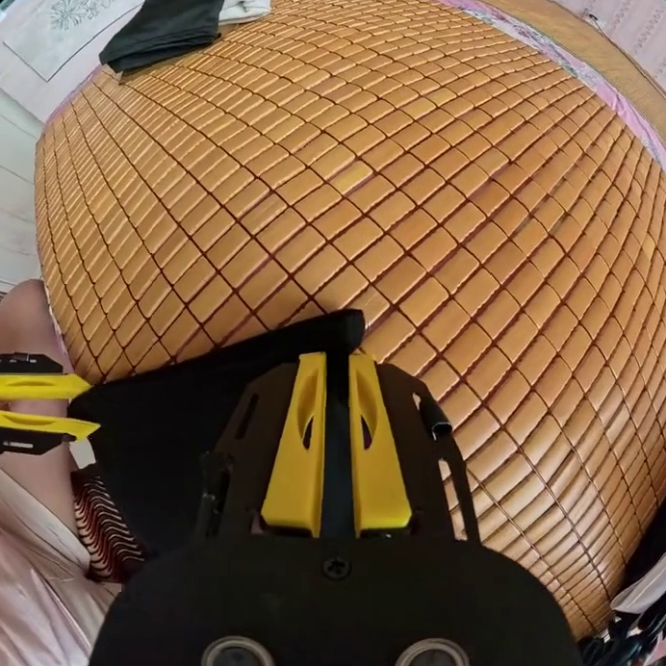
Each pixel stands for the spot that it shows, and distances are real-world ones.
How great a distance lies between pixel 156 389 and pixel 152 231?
124 mm

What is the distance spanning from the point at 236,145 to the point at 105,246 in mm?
145

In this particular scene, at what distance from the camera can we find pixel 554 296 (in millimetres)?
148

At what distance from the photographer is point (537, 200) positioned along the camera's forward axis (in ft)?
0.52

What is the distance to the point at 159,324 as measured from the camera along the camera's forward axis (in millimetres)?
169

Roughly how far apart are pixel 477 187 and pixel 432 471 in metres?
0.19

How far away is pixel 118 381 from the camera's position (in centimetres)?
16.5

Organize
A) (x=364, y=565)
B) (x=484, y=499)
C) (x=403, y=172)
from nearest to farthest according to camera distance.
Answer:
(x=364, y=565) → (x=484, y=499) → (x=403, y=172)

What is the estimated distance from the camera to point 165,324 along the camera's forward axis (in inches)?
6.62

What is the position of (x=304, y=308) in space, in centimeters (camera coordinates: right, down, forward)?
(-1.7, -1.5, 16.1)

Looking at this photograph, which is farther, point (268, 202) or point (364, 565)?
point (268, 202)

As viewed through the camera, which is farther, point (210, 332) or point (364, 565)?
point (210, 332)

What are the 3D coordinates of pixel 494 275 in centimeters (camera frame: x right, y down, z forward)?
(10.4, -3.9, 15.5)

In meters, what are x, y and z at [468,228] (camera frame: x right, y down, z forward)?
(0.090, -0.072, 0.162)

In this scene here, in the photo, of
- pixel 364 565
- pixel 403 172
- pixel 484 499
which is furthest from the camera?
pixel 403 172

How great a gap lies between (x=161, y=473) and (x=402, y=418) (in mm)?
184

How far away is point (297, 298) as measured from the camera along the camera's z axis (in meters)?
0.16

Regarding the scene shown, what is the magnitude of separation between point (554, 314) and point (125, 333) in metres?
0.31

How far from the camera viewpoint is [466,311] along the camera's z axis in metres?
0.15

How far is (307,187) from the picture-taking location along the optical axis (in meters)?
0.17

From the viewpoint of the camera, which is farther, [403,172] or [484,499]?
[403,172]

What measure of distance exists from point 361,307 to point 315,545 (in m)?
0.13

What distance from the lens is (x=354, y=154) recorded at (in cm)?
17.7
